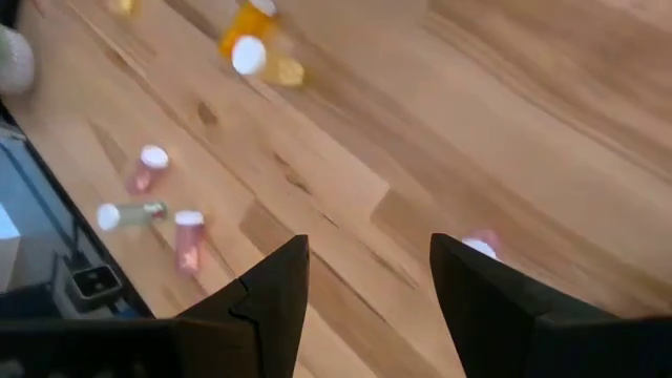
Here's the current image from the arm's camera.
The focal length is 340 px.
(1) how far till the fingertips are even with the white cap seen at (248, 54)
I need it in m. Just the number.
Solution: 0.161
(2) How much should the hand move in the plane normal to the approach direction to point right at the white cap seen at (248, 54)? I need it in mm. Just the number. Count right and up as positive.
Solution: -78, 61
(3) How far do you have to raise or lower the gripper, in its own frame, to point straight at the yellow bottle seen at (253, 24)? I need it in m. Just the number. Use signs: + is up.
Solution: 0.087
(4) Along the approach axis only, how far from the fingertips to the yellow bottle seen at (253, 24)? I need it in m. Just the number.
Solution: 0.235
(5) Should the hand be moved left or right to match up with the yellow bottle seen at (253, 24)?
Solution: left
